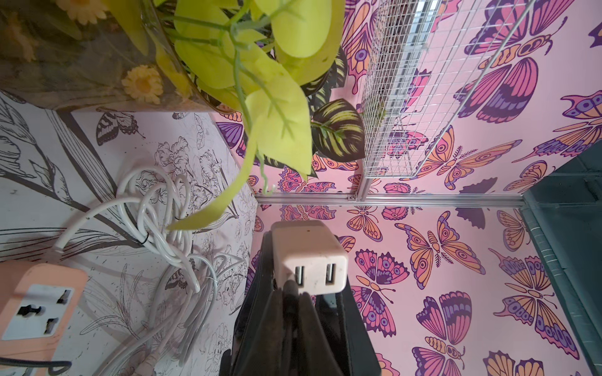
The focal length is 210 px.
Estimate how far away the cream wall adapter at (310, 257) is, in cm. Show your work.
Actual size ≈ 4.2 cm
Edge pixels: (273, 259), (347, 256)
Size in pixels = √((347 − 273)² + (259 − 256)²) = 74 px
Distance from the camera = focal length × actual size ÷ size in pixels = 210 × 4.2 ÷ 74 = 11.9 cm
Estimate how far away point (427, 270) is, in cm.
67.6
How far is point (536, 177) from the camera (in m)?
0.641
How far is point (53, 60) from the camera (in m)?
0.138
